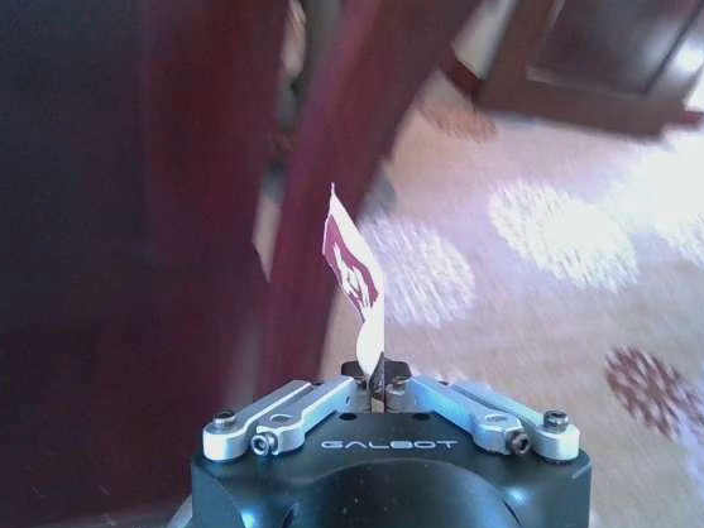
1. Which is farther out, pixel x=186, y=349 or pixel x=669, y=37?
pixel x=669, y=37
2. Tell me which of pixel x=691, y=100 and pixel x=143, y=220 is more distant from the lens.
pixel x=691, y=100
3. Is pixel x=119, y=243 more in the foreground than pixel x=272, y=326?
no
